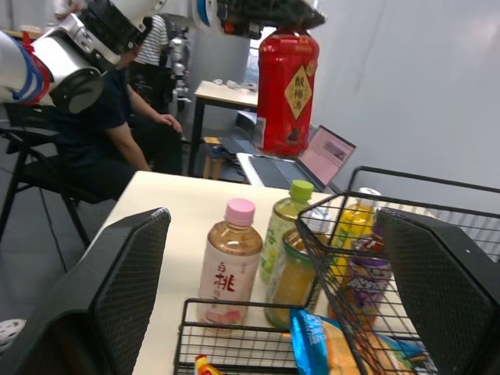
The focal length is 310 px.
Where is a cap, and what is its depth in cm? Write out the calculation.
Position in the image: (240, 210)
Edges: (226, 209), (253, 214)
Size in pixels = √((253 − 226)² + (214 − 209)²) = 27 px
Actual size ≈ 2.9 cm
Depth = focal length × actual size ÷ size in pixels = 310 × 2.9 ÷ 27 = 33.3 cm
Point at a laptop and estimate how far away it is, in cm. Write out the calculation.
Position in the image: (329, 151)
Edges: (250, 182), (355, 146)
Size in pixels = √((355 − 250)² + (182 − 146)²) = 111 px
Actual size ≈ 39.6 cm
Depth = focal length × actual size ÷ size in pixels = 310 × 39.6 ÷ 111 = 110.6 cm
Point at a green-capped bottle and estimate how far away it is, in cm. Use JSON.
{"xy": [287, 208], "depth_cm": 40.5}
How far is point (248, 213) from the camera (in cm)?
31.2
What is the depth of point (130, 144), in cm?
122.1
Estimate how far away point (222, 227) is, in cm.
32.6
